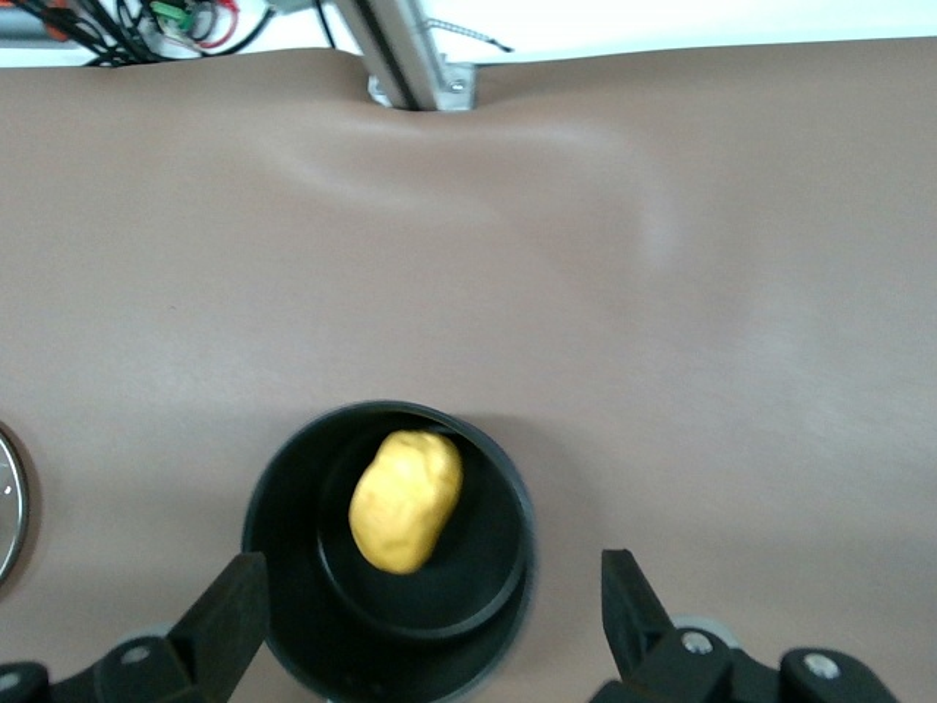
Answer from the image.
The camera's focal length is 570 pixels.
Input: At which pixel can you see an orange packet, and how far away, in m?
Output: not in this picture
Input: The potato near (407,500), relative to the gripper: left side or right side?
Output: left
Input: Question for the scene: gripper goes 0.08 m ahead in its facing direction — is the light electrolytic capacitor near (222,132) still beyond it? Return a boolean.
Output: light electrolytic capacitor not found
Input: Does the photo show a pot? Return a boolean.
Output: true
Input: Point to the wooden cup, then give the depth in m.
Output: not in view
